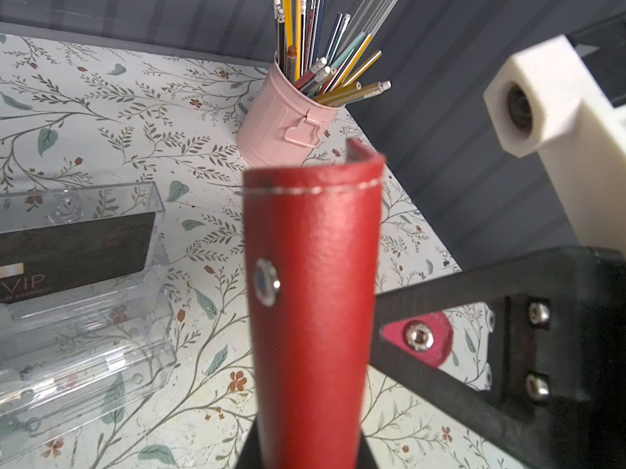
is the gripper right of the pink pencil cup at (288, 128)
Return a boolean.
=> True
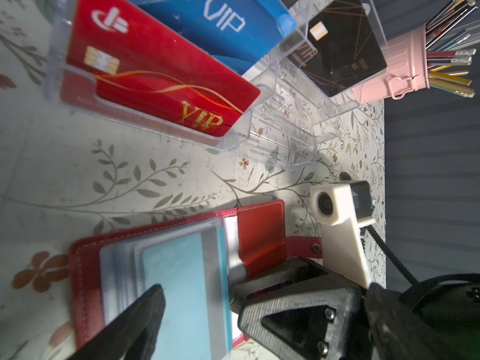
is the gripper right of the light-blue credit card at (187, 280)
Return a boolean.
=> True
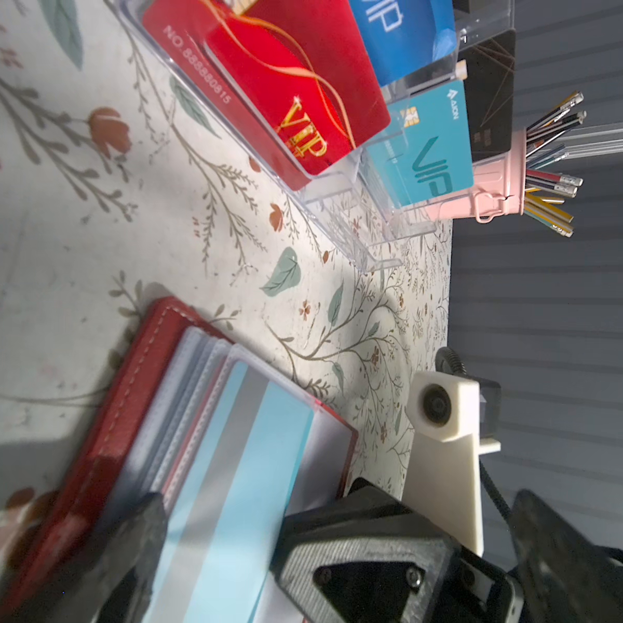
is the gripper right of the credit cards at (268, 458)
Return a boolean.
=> True
